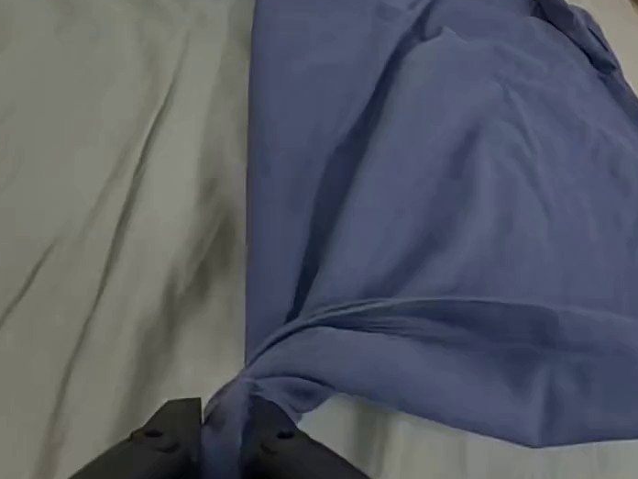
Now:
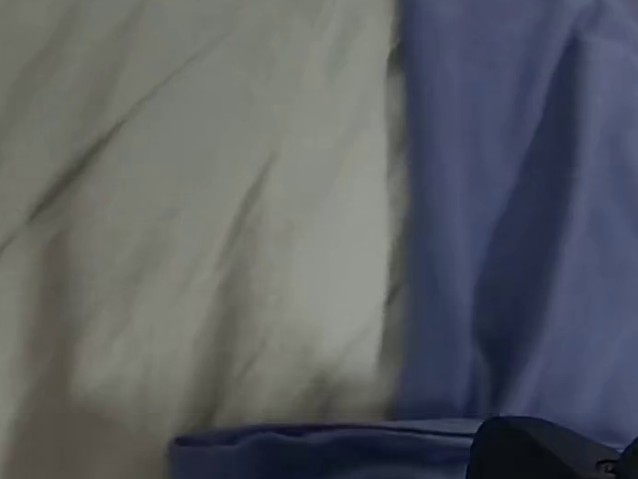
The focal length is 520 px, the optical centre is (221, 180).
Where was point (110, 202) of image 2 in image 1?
out of view
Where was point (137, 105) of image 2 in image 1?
out of view
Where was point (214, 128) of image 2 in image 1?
out of view
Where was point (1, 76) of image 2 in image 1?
out of view
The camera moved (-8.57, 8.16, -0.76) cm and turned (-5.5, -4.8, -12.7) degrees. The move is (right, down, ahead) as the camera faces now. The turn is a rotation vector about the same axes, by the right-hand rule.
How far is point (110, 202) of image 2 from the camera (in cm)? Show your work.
In image 1: out of view, so can't triangulate
Depth by eye: about 15.1 cm
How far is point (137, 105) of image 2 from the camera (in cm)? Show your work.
In image 1: out of view, so can't triangulate
Depth by eye: about 17.5 cm
